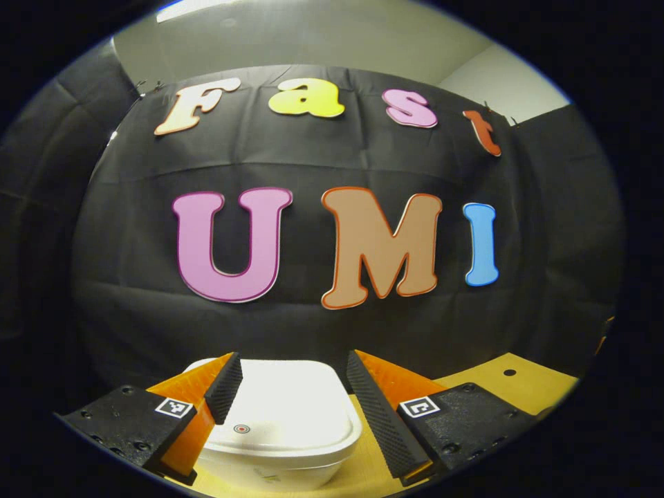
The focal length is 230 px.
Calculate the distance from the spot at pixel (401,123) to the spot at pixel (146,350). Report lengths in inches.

About 42.4 inches, straight-line.

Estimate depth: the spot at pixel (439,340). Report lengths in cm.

It's about 53.6 centimetres away.

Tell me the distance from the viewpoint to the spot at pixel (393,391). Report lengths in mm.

About 85 millimetres.

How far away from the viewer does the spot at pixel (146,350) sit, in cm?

Somewhere near 38.7 centimetres.

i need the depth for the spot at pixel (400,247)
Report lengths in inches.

19.6 inches from the camera.

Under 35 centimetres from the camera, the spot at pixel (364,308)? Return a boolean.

False

